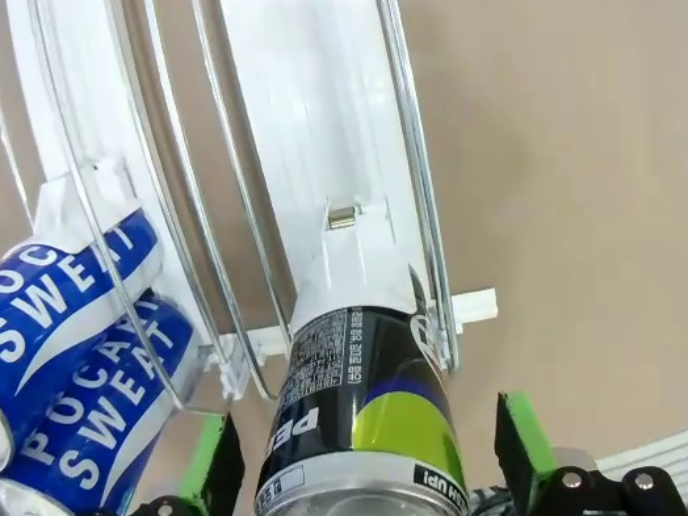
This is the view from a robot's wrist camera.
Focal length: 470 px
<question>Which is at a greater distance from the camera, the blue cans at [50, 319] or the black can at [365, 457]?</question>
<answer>The blue cans.</answer>
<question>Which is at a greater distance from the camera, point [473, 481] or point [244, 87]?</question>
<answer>Point [473, 481].</answer>
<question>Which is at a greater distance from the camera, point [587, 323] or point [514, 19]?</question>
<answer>Point [587, 323].</answer>
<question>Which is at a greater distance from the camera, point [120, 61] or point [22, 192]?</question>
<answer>Point [22, 192].</answer>
